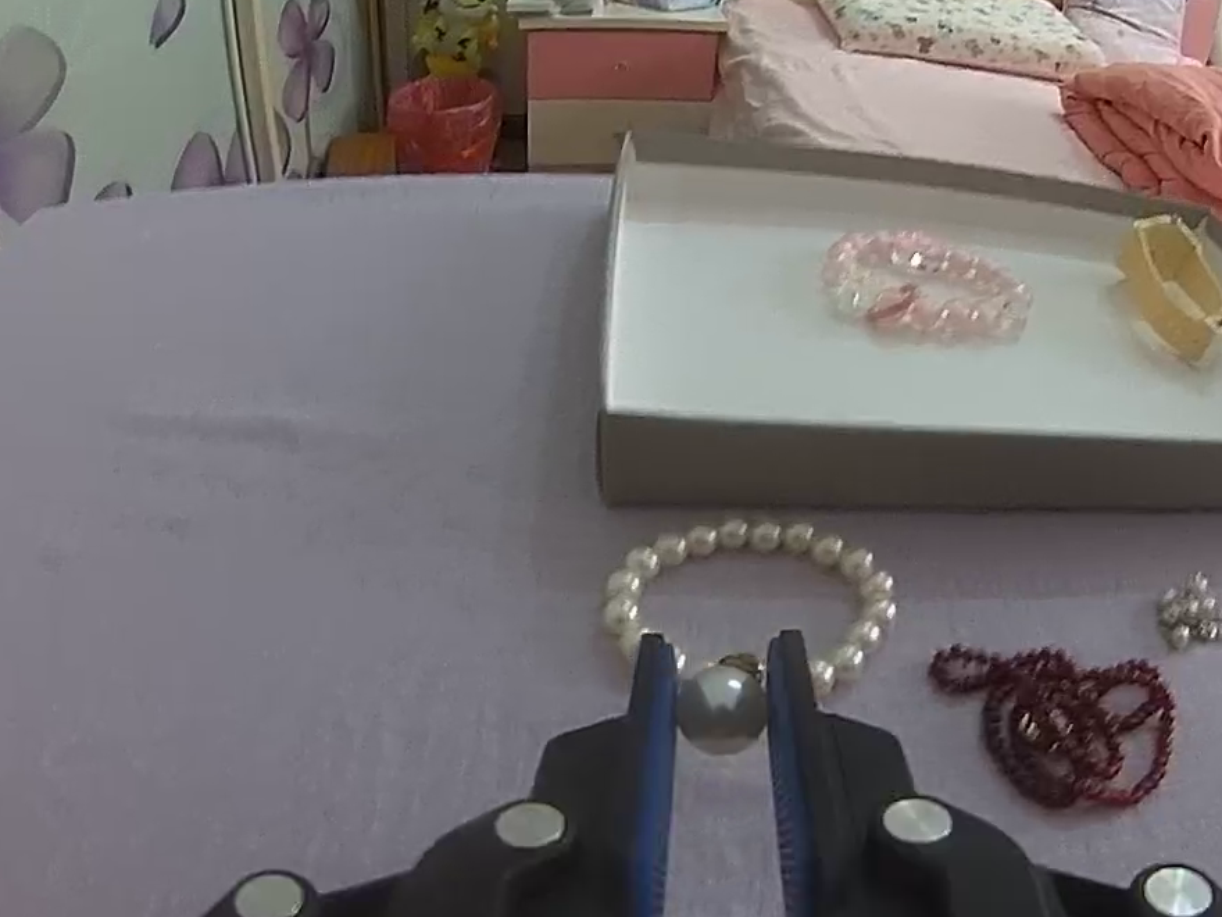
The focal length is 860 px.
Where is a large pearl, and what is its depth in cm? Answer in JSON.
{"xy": [722, 712], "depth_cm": 12.0}
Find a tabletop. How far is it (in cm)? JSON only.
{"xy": [240, 517], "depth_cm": 23.0}
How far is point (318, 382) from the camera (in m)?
0.28
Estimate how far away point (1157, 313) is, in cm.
34.5
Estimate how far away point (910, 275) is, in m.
0.36
